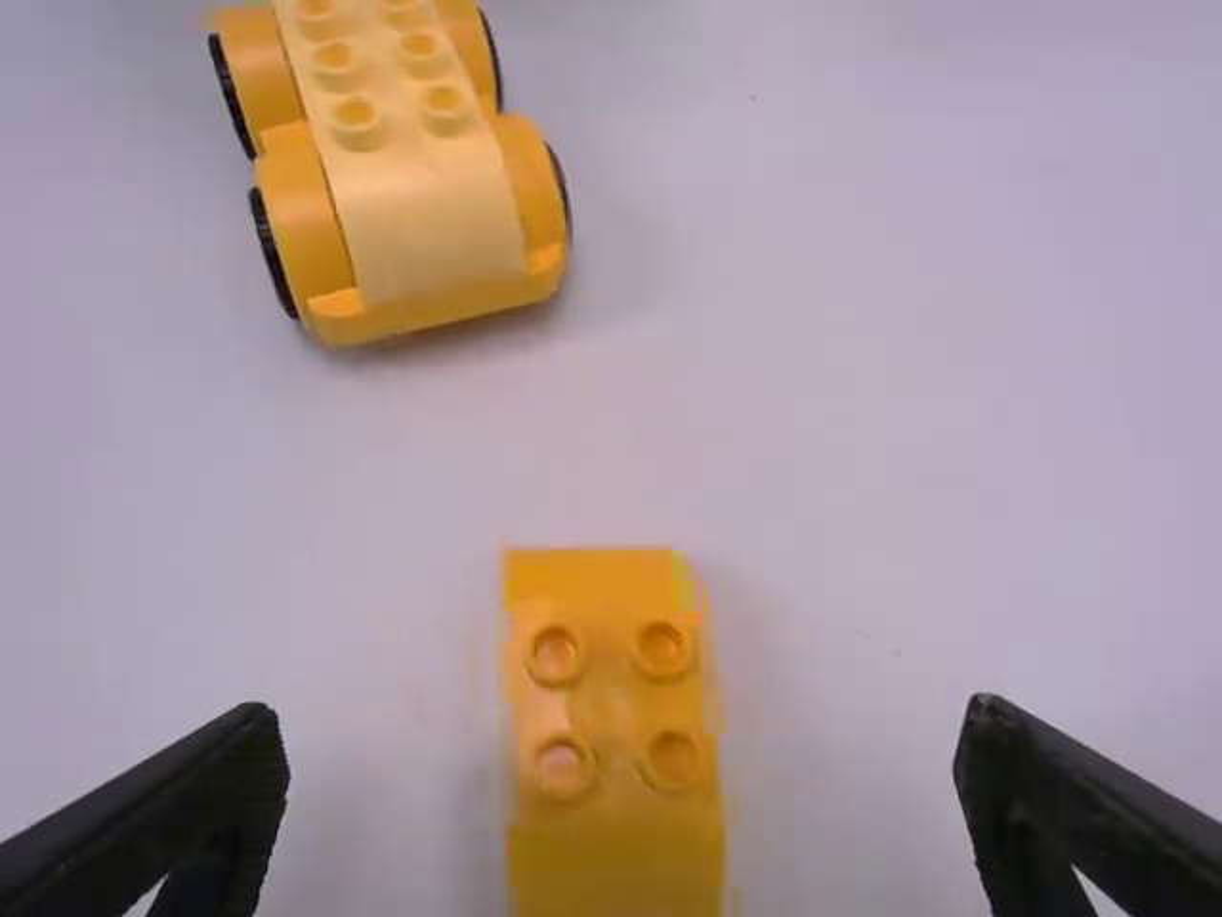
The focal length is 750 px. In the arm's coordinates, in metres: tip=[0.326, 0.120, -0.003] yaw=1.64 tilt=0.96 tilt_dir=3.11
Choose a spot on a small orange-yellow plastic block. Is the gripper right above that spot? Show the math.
Small orange-yellow plastic block: pixel (611, 736)
Spot straight below the gripper: (611, 750)
Gap right in the image ~ 0.000 m
Gap up in the image ~ 0.002 m
Image right, in the arm's axes = (cos(yaw), sin(yaw)) = (cos(1.64), sin(1.64)) = (-0.069, 0.998)
Image up, in the arm's axes = (-sin(yaw), cos(yaw)) = (-0.998, -0.069)
Move = gap right * image right + gap up * image up = 0.000 * (-0.069, 0.998) + 0.002 * (-0.998, -0.069) = (-0.002, 0.000) m
Goal = tip + move = (0.326, 0.120) + (-0.002, 0.000) = (0.324, 0.120) m
Distance to move = sqrt((-0.002)**2 + 0.000**2) = 0.002 m
Lined up (within 0.02 m)? 0.002 < 0.02, so yes
